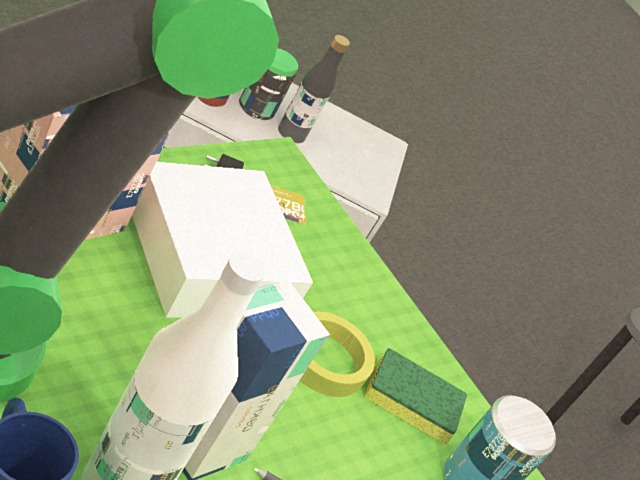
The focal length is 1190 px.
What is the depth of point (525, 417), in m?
1.21
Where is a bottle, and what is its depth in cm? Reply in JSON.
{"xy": [178, 384], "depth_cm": 93.5}
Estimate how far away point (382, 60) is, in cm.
364.5
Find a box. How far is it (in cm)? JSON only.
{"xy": [208, 229], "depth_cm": 128.0}
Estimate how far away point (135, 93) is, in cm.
89.7
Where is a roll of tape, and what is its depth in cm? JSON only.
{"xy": [355, 349], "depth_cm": 132.5}
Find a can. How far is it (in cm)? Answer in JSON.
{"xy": [503, 443], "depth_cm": 118.6}
